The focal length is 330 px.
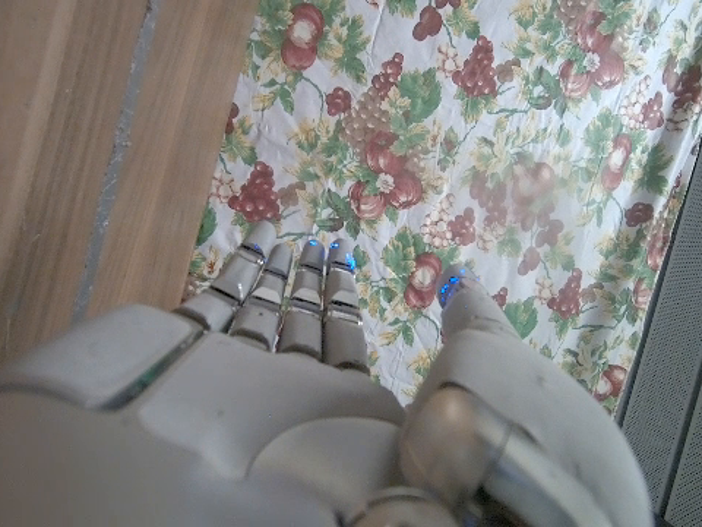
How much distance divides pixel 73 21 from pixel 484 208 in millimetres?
566

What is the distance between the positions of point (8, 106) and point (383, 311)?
498 millimetres

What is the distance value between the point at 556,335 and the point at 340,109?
561 millimetres

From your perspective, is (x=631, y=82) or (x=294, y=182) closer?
(x=294, y=182)

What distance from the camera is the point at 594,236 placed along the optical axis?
0.630 metres

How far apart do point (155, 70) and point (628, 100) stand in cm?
75.9

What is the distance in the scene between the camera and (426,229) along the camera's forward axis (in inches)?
22.76

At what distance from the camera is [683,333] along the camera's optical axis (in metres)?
1.121

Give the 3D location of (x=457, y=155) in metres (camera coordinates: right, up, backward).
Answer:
(0.183, 0.172, -0.576)

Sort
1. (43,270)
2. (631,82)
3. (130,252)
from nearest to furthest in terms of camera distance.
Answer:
(43,270) → (130,252) → (631,82)

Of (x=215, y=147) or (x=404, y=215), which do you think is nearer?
(x=215, y=147)

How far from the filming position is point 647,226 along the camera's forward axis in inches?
24.65

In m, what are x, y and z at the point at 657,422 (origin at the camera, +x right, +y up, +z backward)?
(1.067, -0.513, -1.137)

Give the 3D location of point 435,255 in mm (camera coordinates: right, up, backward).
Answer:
(149, 13, -585)

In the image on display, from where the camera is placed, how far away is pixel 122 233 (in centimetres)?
29.2

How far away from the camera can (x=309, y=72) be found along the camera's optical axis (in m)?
0.532

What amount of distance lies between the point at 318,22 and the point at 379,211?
29.0 centimetres

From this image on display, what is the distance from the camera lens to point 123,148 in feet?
0.866

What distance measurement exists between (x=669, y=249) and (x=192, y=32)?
1.583 meters

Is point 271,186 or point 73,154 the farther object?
point 271,186

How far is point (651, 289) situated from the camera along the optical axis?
654 millimetres

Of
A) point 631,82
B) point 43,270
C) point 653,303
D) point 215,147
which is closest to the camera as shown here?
point 43,270

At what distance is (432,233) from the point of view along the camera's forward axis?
580 millimetres
